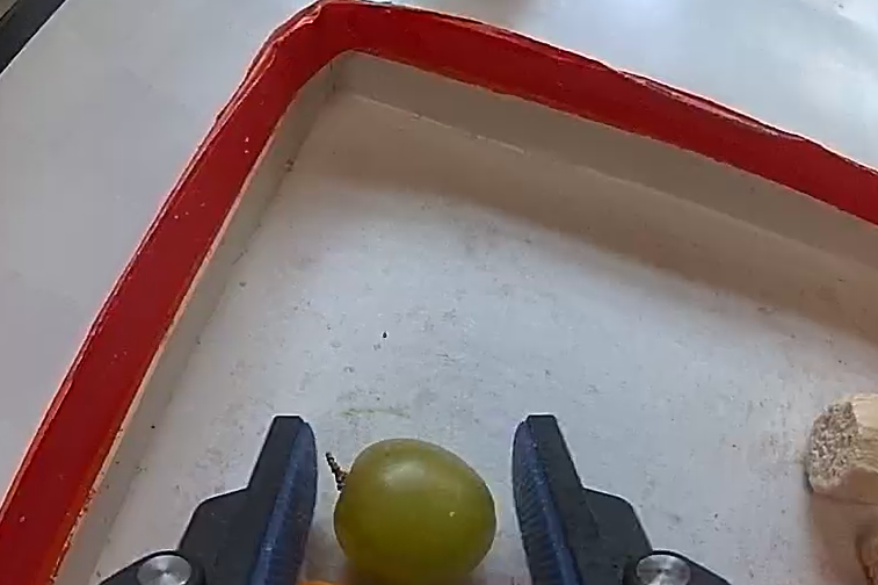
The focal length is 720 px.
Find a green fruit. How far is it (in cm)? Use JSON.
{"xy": [412, 519], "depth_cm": 10.9}
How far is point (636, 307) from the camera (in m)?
0.16
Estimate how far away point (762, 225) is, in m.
0.17
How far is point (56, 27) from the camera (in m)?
0.16
